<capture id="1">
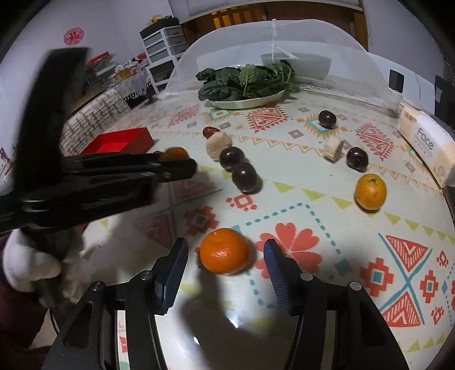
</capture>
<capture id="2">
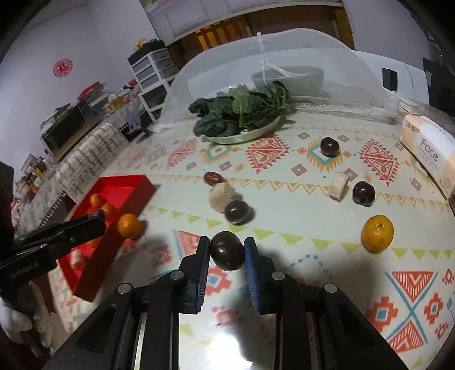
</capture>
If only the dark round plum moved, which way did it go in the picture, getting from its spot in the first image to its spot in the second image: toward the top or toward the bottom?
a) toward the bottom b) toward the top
a
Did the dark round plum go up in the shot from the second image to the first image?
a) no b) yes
b
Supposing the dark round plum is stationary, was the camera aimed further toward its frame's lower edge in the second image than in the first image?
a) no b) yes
a
